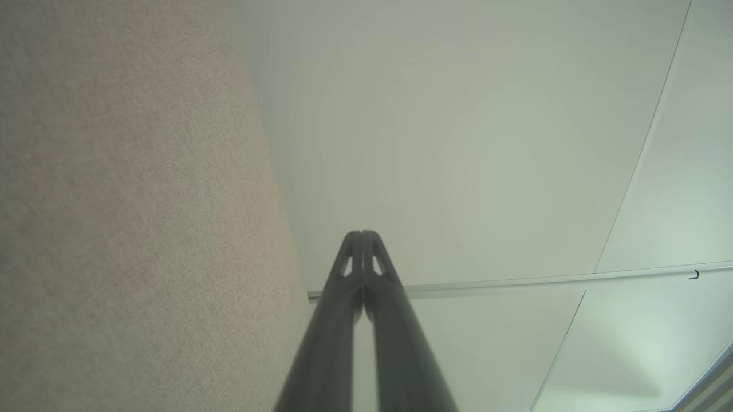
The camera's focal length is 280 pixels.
**Question:** Looking at this photo, what's the depth of the surface at <579, 95>?
A. 688mm
B. 127mm
C. 223mm
D. 392mm
**Answer:** A.

**Question:** Give me the depth of the surface at <537, 58>.
A. 648mm
B. 1066mm
C. 1754mm
**Answer:** A.

**Question:** The surface at <620, 179> is how far from the surface at <215, 54>?
A. 463mm
B. 951mm
C. 225mm
**Answer:** B.

**Question:** the depth at the surface at <252, 197>?
A. 474mm
B. 1003mm
C. 326mm
D. 689mm
**Answer:** C.

**Question:** What's the depth of the surface at <620, 179> in this frame?
A. 6821mm
B. 729mm
C. 1536mm
D. 3237mm
**Answer:** B.

**Question:** The surface at <484, 349> and the surface at <175, 76>: which is further from the camera?
A. the surface at <484, 349>
B. the surface at <175, 76>
**Answer:** A.

**Question:** Estimate the real-world distance between the surface at <484, 349> and the surface at <537, 58>.
A. 644mm
B. 1072mm
C. 386mm
**Answer:** B.

**Question:** Distance of the surface at <215, 54> from the lens?
A. 275mm
B. 437mm
**Answer:** A.

